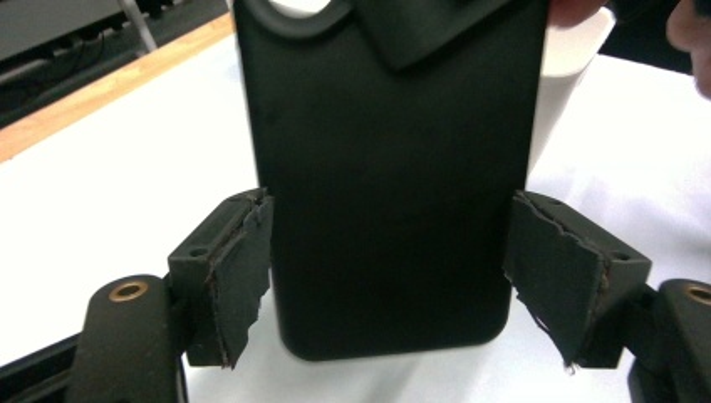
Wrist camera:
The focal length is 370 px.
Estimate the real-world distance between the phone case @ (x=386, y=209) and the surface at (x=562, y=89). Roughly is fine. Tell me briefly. Approximately 6 in.
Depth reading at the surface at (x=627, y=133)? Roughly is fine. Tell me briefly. Somewhere near 11 in.
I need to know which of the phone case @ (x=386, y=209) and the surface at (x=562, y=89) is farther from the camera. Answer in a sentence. It would be the surface at (x=562, y=89).
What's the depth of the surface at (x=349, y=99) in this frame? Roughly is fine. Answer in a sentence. I'd estimate 4 in.
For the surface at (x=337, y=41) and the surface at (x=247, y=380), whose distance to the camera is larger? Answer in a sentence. The surface at (x=247, y=380) is further.
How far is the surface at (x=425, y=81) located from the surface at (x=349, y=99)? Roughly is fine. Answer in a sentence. That's roughly 1 in.
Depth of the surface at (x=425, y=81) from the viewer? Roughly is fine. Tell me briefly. Looks like 3 in.
